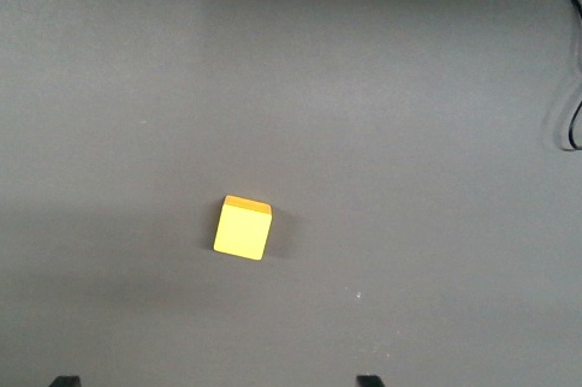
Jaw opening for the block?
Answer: 0.053 m
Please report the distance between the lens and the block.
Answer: 0.470 m
